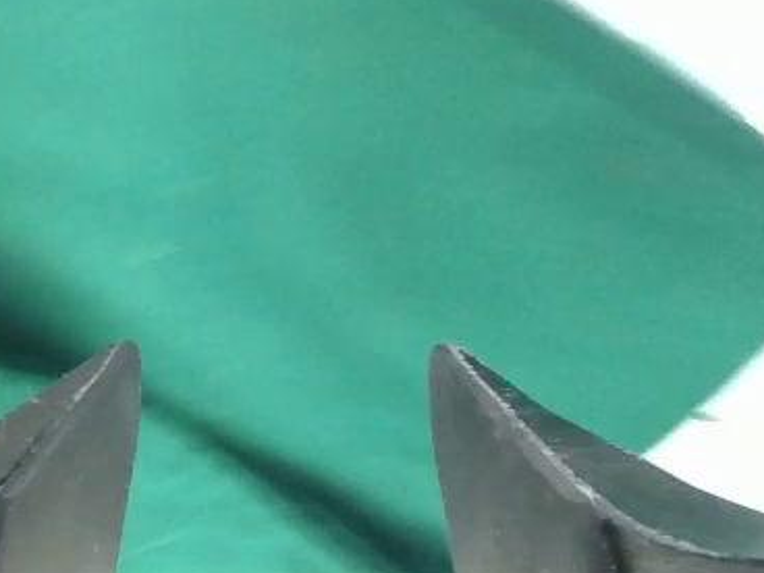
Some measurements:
The horizontal offset in the image from the tool tip to the green cloth at column 50, row 15 is 7.4 cm left.
